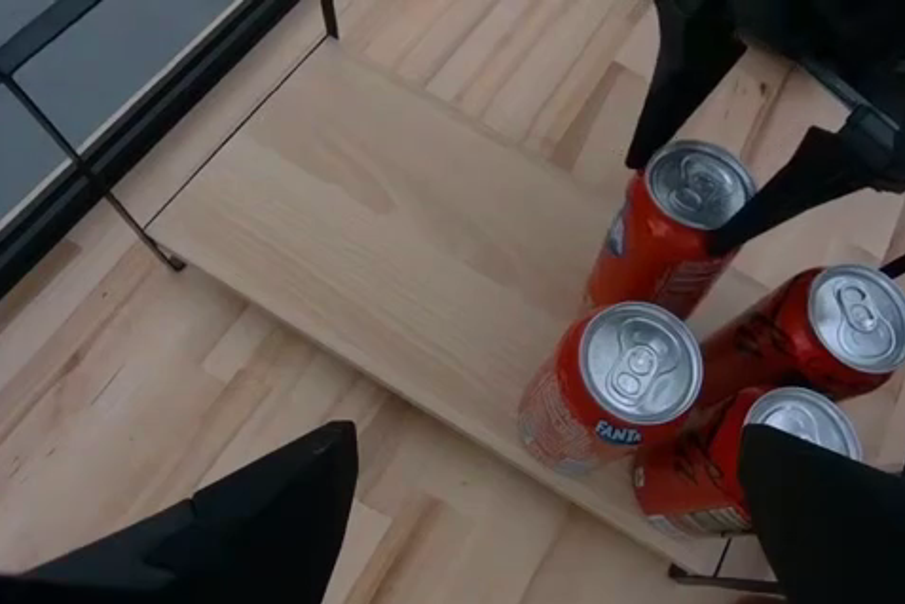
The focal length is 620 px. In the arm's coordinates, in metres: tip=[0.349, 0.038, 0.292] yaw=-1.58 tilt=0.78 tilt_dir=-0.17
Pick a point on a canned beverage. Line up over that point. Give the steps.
Canned beverage: pixel (693, 185)
Spot straight below the gripper: (441, 570)
Offset right in the image ≈ 0.102 m
Offset up in the image ≈ 0.164 m
Image right, in the arm's axes = (cos(yaw), sin(yaw)) = (cos(-1.58), sin(-1.58)) = (-0.009, -1.000)
Image up, in the arm's axes = (-sin(yaw), cos(yaw)) = (1.000, -0.009)
Move = offset right × image right + offset up × image up = 0.102 × (-0.009, -1.000) + 0.164 × (1.000, -0.009) = (0.163, -0.103) m
Target = tip + move = (0.349, 0.038) + (0.163, -0.103) = (0.512, -0.065) m
Distance to move = √(0.163² + (-0.103)²) = 0.193 m
Already lined up (within 0.02 m)? 0.193 ≥ 0.02, so no
